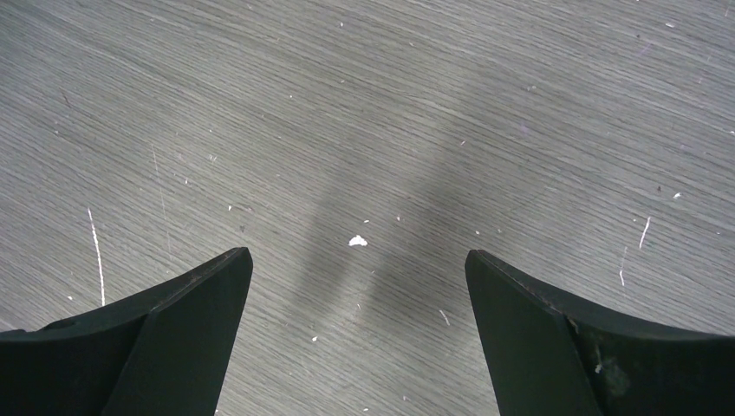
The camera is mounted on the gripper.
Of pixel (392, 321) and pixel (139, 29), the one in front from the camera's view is pixel (392, 321).
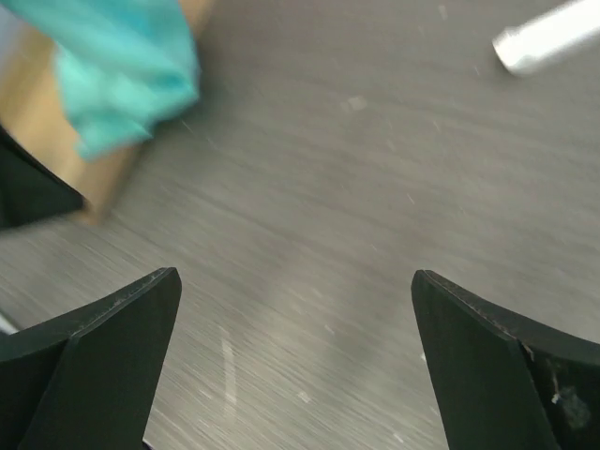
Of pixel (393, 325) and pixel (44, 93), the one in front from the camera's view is pixel (393, 325).
